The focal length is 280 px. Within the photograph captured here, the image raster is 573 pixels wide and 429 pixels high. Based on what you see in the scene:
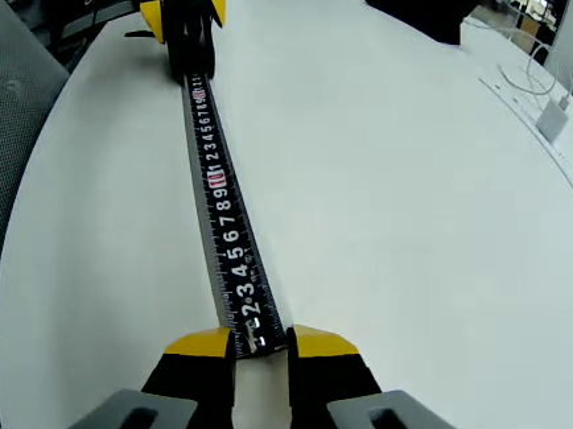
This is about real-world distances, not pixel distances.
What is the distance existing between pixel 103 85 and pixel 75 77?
8.1cm

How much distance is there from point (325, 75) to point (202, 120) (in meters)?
0.14

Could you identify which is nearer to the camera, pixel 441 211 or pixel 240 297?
pixel 240 297

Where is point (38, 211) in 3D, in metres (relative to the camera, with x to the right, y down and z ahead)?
(-0.184, 0.001, 0.150)

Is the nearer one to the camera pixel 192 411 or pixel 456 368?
pixel 192 411

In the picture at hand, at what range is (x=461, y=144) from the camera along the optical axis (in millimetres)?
215

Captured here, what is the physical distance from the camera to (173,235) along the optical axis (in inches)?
5.97

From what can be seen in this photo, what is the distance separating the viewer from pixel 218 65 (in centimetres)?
26.0

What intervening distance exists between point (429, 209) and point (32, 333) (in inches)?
10.48

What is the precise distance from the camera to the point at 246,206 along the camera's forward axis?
16.6 centimetres

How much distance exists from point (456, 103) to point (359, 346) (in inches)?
10.77

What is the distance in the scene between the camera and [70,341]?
0.11 m

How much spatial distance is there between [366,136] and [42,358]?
10.60 inches

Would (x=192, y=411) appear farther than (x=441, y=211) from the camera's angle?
No

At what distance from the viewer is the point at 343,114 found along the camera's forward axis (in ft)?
0.72

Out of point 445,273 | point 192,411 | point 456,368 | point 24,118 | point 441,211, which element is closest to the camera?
point 192,411

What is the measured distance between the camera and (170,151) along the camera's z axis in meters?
0.19

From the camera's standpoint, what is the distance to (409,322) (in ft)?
0.43

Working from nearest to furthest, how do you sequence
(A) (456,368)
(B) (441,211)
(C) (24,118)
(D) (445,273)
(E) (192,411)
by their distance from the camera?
(E) (192,411) < (A) (456,368) < (D) (445,273) < (B) (441,211) < (C) (24,118)

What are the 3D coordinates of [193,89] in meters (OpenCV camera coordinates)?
(-0.079, -0.109, 0.217)

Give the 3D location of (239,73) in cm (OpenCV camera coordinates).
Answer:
(-4.4, -14.0, 25.1)

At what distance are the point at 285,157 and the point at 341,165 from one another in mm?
38

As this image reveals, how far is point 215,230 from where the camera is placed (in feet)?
0.47
